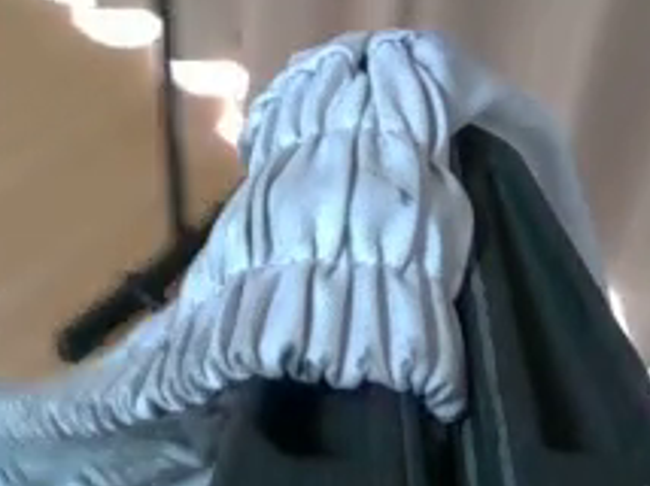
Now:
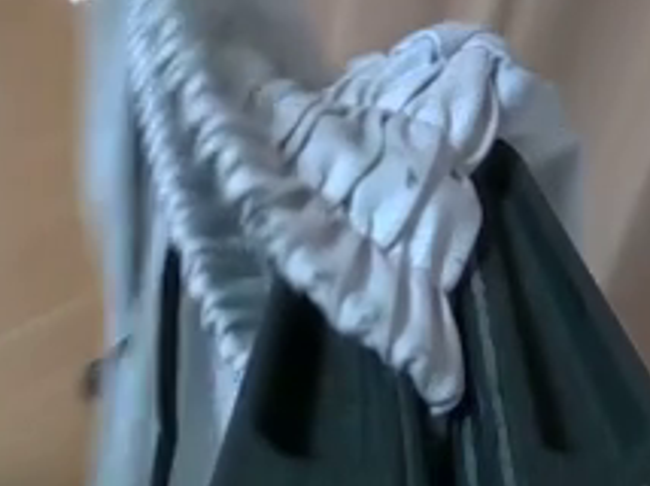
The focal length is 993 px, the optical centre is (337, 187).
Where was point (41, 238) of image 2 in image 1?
out of view
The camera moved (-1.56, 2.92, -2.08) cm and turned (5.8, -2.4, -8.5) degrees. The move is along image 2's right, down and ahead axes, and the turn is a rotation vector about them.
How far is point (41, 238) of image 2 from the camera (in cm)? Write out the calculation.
Same point in image 1: out of view, so can't triangulate
Depth ≈ 126.8 cm
